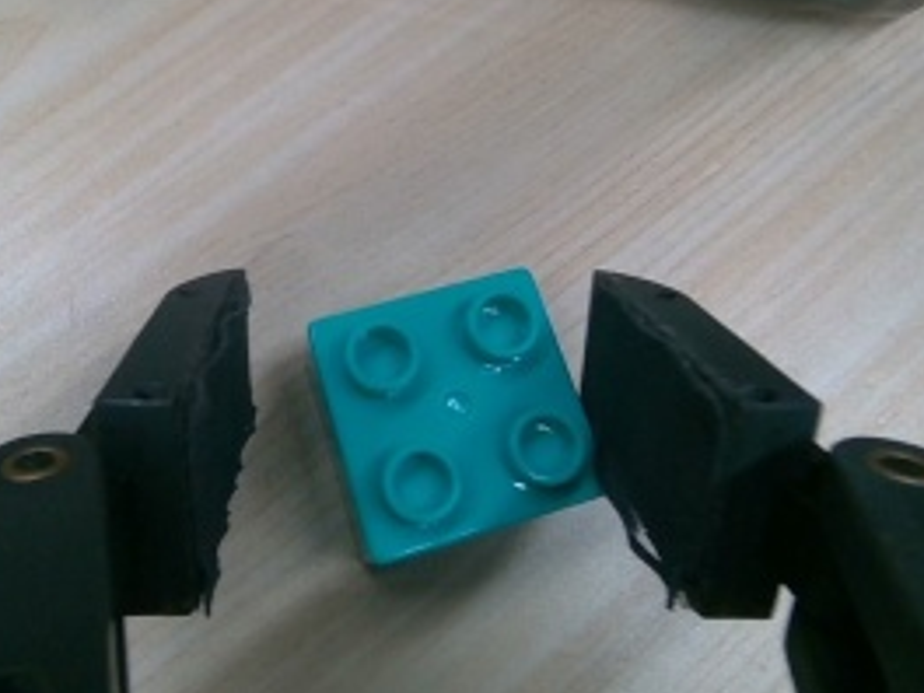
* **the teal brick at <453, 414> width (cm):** 3.1
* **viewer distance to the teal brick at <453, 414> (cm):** 10.0
